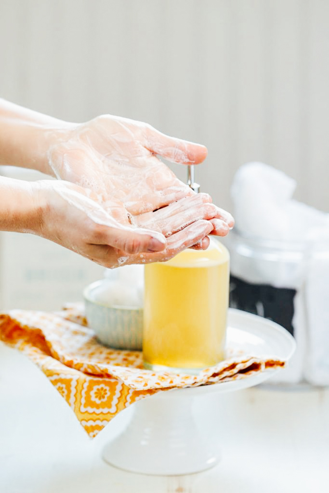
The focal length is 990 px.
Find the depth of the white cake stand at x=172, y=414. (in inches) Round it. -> It's about 35in away.
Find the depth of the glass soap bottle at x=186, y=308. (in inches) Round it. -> It's about 33in away.
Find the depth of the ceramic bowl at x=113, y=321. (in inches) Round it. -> It's about 35in away.
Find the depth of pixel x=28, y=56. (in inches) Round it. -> It's about 51in away.
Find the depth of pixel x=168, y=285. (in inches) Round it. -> It's about 33in away.
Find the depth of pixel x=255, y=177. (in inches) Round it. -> It's about 43in away.
